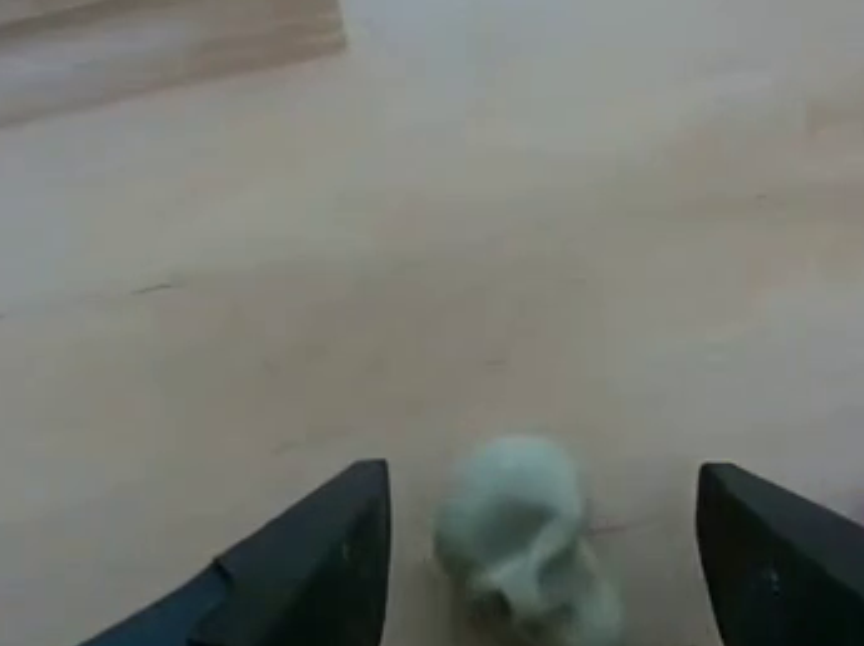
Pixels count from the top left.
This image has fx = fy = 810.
How distant is the pale skull located at (534, 562) from the gripper fingertips? Measure in cm. Leave out the unit. Answer: 1.0
